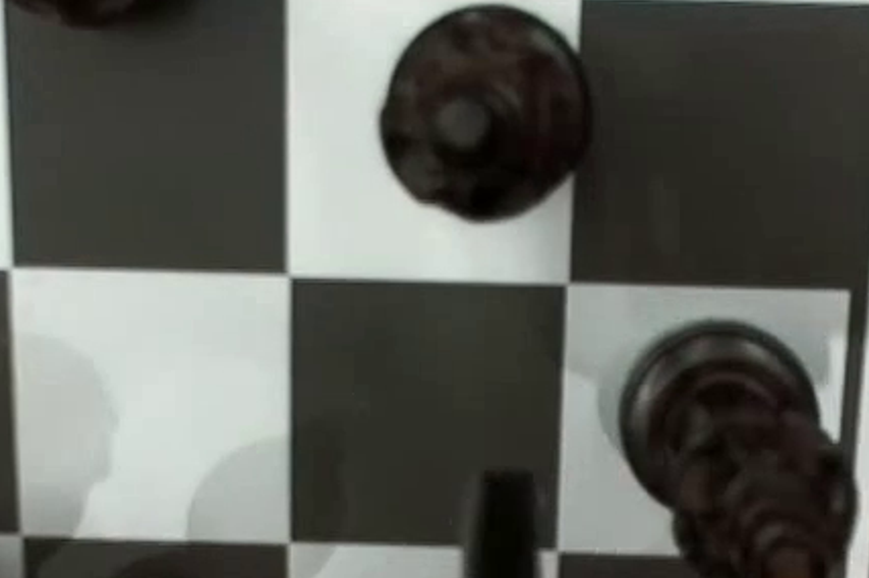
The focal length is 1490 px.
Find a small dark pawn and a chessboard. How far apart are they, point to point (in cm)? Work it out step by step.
Small dark pawn: at (485, 112), depth ≈ 14.2 cm
Chessboard: at (86, 306), depth ≈ 21.3 cm
Gap across the image ≈ 6.0 cm
Depth gap = 21.3 - 14.2 = 7.1 cm
Total distance = sqrt(gap across the image^2 + depth gap^2) = sqrt(6.0^2 + 7.1^2) = 9.3 cm
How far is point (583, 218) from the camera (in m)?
0.208
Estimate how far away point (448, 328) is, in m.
0.212
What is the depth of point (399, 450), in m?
0.216
